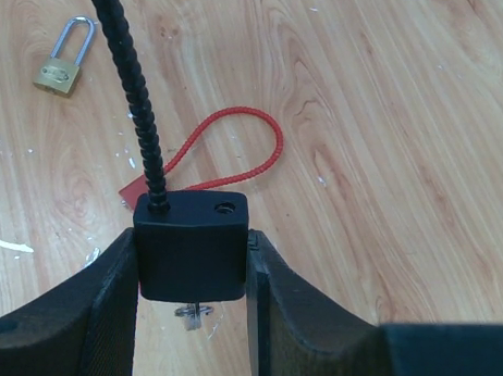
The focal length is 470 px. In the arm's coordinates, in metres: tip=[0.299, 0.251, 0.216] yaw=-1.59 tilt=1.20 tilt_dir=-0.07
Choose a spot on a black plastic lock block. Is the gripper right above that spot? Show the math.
Black plastic lock block: pixel (192, 240)
Where the gripper would land: (196, 242)
Error right in the picture ≈ -0.003 m
Error up in the picture ≈ -0.003 m
Picture right, in the arm's axes = (cos(yaw), sin(yaw)) = (cos(-1.59), sin(-1.59)) = (-0.019, -1.000)
Picture up, in the arm's axes = (-sin(yaw), cos(yaw)) = (1.000, -0.019)
Move = error right × picture right + error up × picture up = -0.003 × (-0.019, -1.000) + (-0.003) × (1.000, -0.019) = (-0.003, 0.003) m
Target = tip + move = (0.299, 0.251) + (-0.003, 0.003) = (0.296, 0.254) m
Length of the move = √((-0.003)² + 0.003²) = 0.004 m
Lined up (within 0.02 m)? 0.004 < 0.02, so yes
